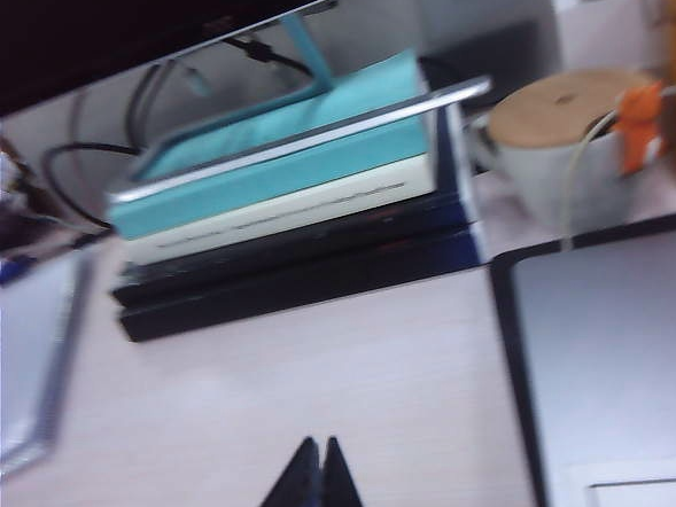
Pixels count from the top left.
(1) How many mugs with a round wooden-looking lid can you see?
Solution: You can see one mug with a round wooden-looking lid.
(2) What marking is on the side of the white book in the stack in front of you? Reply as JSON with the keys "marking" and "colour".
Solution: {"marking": "a line of small printed text", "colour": "dark"}
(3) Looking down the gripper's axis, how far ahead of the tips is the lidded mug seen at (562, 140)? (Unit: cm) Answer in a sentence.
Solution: Only counting the approach direction, the lidded mug seen at (562, 140) is forward of the fingertip plane by 22.7 centimetres.
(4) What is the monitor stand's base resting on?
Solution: The stand's base is resting on top of a stack of books.
